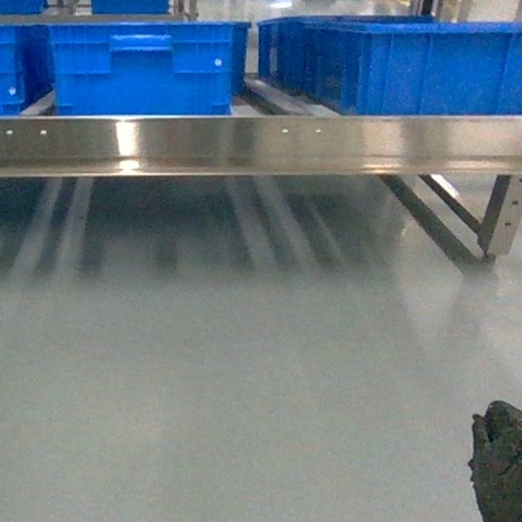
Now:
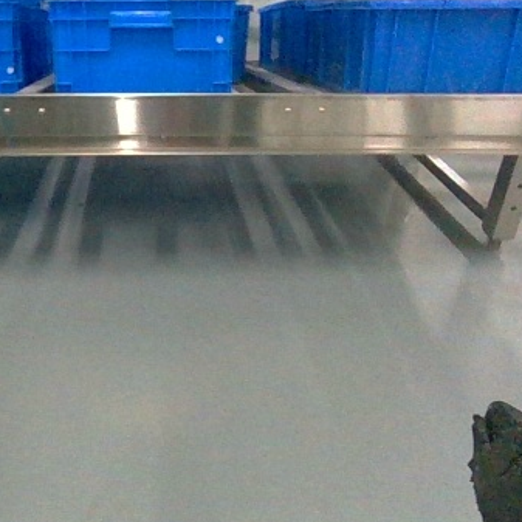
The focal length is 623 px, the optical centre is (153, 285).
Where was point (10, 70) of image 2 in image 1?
[12, 91]
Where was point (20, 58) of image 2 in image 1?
[22, 78]
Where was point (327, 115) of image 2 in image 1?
[324, 136]
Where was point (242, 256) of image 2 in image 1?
[241, 270]
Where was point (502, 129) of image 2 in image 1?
[496, 149]
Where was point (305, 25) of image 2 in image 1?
[303, 41]
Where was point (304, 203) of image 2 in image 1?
[302, 216]
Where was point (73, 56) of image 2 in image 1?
[74, 78]
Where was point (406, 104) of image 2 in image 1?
[402, 126]
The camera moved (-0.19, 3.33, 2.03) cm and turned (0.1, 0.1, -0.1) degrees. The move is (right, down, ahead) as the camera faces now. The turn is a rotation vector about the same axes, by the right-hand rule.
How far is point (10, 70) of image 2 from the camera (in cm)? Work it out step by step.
Match in image 1: (12, 91)
Lens distortion: small
Without the rotation = (12, 91) rotated by (-0.1, -0.1, 0.1) degrees = (11, 92)
Parallax in y = 92 - 70 = 22 px
Pixels from centre = 92 - 285 = -193 px
Depth = (focal length * move down - pixels from centre * move ahead) / parallax = (623 * 3.33 - (-193) * 2.03) / 22 = (2074.59 - (-391.79)) / 22 = 2466.38 / 22 = 112.1 cm
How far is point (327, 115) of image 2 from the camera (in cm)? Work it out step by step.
Match in image 1: (324, 136)
Lens distortion: small
Without the rotation = (324, 136) rotated by (-0.1, -0.1, 0.1) degrees = (323, 138)
Parallax in y = 138 - 115 = 23 px
Pixels from centre = 138 - 285 = -147 px
Depth = (focal length * move down - pixels from centre * move ahead) / parallax = (623 * 3.33 - (-147) * 2.03) / 23 = (2074.59 - (-298.41)) / 23 = 2373 / 23 = 103.2 cm
